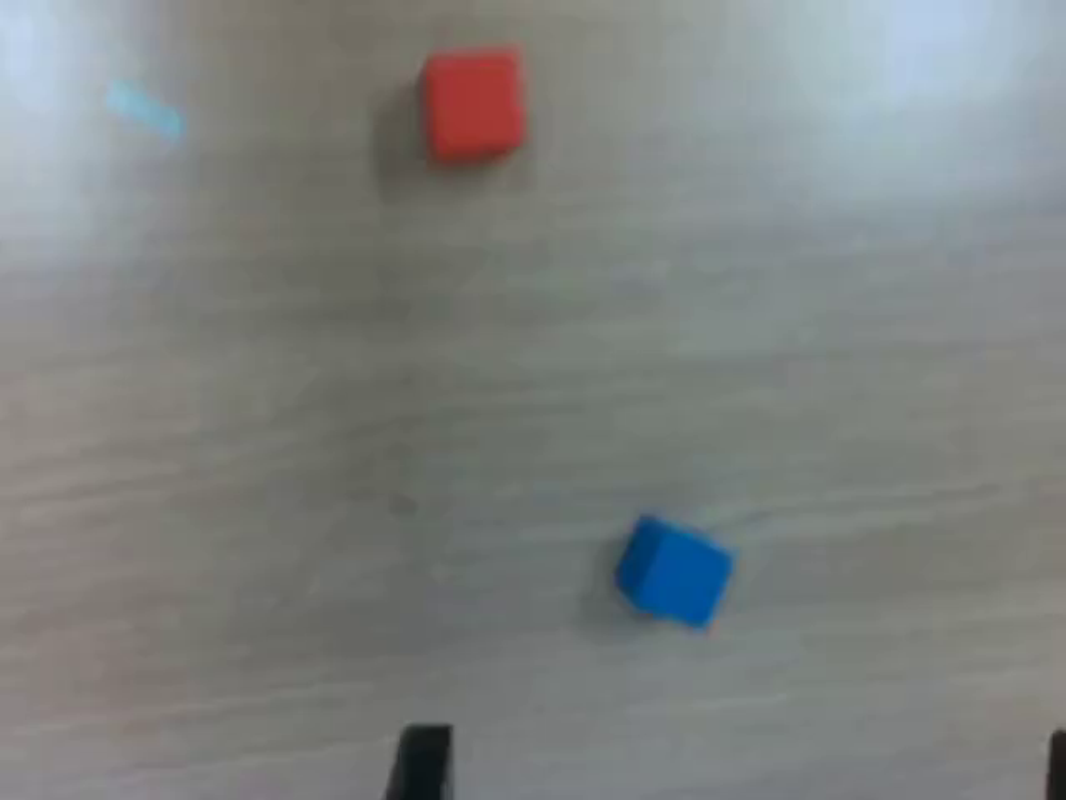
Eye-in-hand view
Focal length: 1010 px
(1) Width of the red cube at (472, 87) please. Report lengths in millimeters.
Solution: About 27mm.
